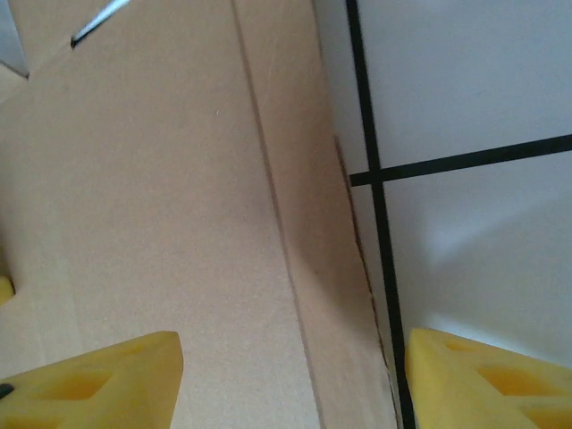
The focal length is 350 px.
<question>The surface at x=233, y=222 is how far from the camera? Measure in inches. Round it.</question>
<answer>It's 6 inches away.</answer>
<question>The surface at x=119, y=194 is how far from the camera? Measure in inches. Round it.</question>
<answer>It's 7 inches away.</answer>
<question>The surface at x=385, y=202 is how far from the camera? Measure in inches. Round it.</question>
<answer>It's 4 inches away.</answer>
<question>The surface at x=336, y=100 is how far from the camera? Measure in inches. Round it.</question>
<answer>It's 5 inches away.</answer>
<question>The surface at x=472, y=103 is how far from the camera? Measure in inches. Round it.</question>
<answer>It's 4 inches away.</answer>
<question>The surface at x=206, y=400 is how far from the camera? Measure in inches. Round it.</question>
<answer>It's 6 inches away.</answer>
